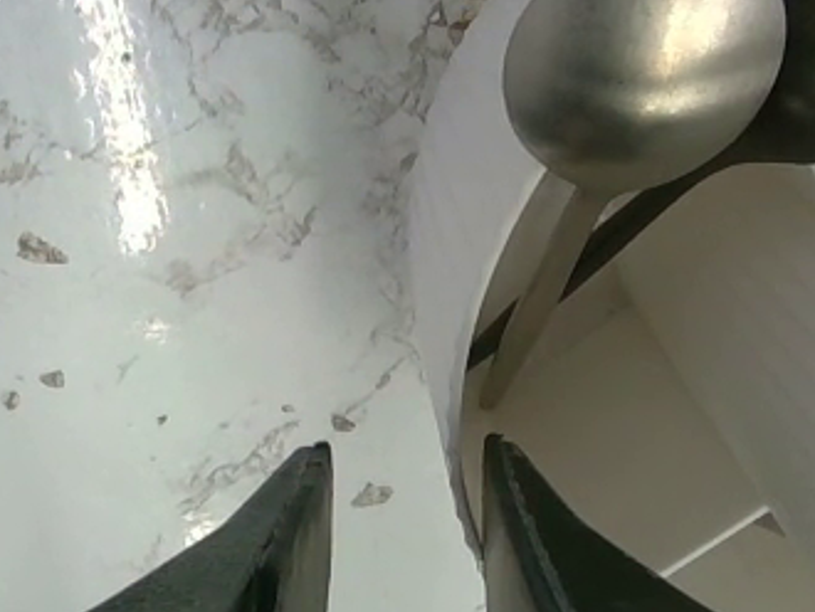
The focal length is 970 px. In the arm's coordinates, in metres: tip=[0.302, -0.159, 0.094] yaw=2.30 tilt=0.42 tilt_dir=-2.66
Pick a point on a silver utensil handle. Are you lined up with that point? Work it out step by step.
Silver utensil handle: pixel (584, 206)
Spot straight below the gripper: (367, 259)
Offset right in the picture ≈ 0.024 m
Offset up in the picture ≈ 0.042 m
Picture right, in the arm's axes = (cos(yaw), sin(yaw)) = (cos(2.30), sin(2.30)) = (-0.666, 0.746)
Picture up, in the arm's axes = (-sin(yaw), cos(yaw)) = (-0.746, -0.666)
Move = offset right × picture right + offset up × picture up = 0.024 × (-0.666, 0.746) + 0.042 × (-0.746, -0.666) = (-0.047, -0.010) m
Target = tip + move = (0.302, -0.159) + (-0.047, -0.010) = (0.255, -0.169) m
Distance to move = √((-0.047)² + (-0.010)²) = 0.048 m
Lined up (within 0.02 m)? 0.048 ≥ 0.02, so no
